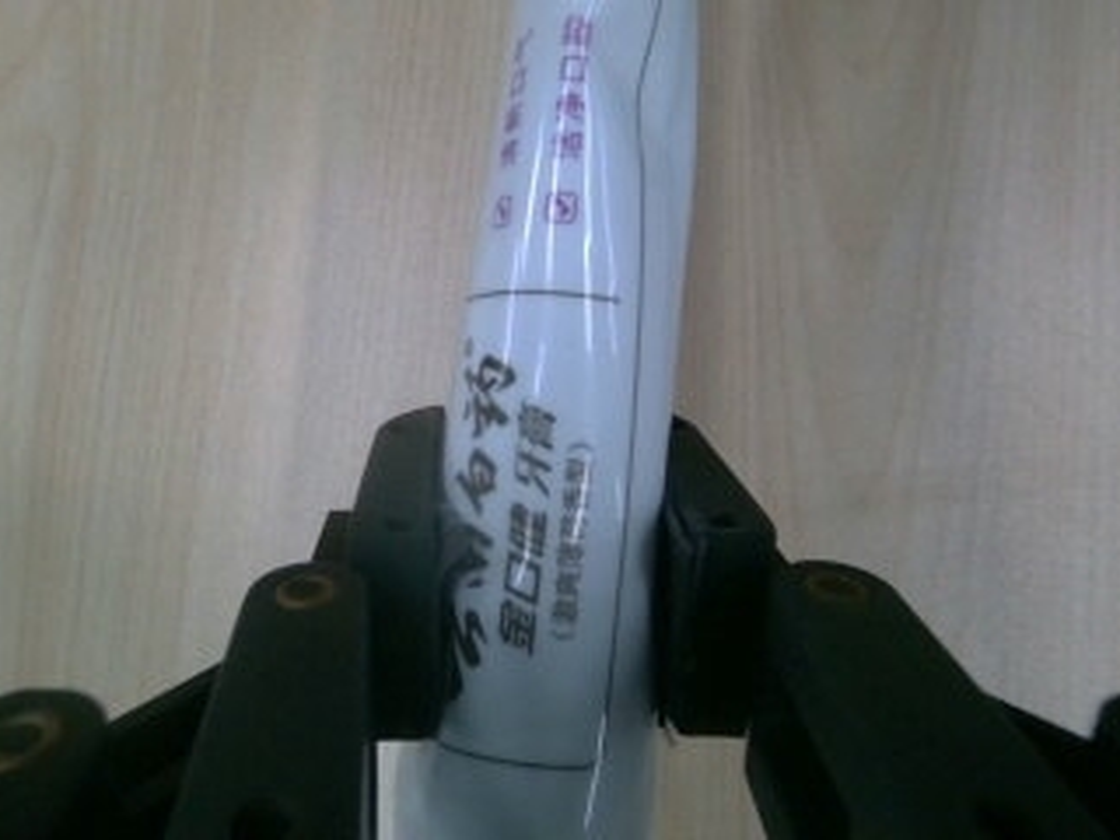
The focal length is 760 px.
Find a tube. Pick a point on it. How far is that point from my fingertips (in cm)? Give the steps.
Where the fingertips would meet: at (523, 470), depth: about 11.4 cm
Tube: at (533, 768), depth: about 7.7 cm
Ahead = object depth - fingertip depth = 7.7 - 11.4 = -3.7 cm
Right of the fingertips: about -0.2 cm
Down from the fingertips: about 2.8 cm
Straight-line distance = sqrt(ahead^2 + right^2 + down^2) = sqrt((-3.7)^2 + (-0.2)^2 + 2.8^2) = 4.6 cm
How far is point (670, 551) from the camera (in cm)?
8.0
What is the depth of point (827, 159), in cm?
14.1
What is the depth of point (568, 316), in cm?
8.1
